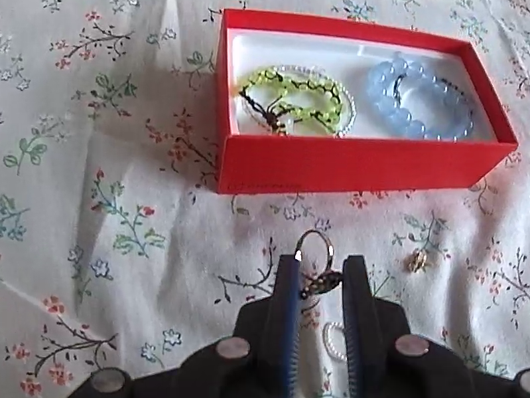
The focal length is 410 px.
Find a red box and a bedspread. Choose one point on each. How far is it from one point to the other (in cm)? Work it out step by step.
Red box: pixel (253, 163), depth ~ 20.3 cm
Bedspread: pixel (17, 223), depth ~ 17.2 cm
Difference in the image plane ~ 13.0 cm
Depth difference = 20.3 - 17.2 = 3.1 cm
Total distance = sqrt(difference in the image plane**2 + depth difference**2) = sqrt(13.0**2 + 3.1**2) = 13.4 cm
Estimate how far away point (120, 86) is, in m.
0.236
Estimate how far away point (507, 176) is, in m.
0.290
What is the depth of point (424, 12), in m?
0.359
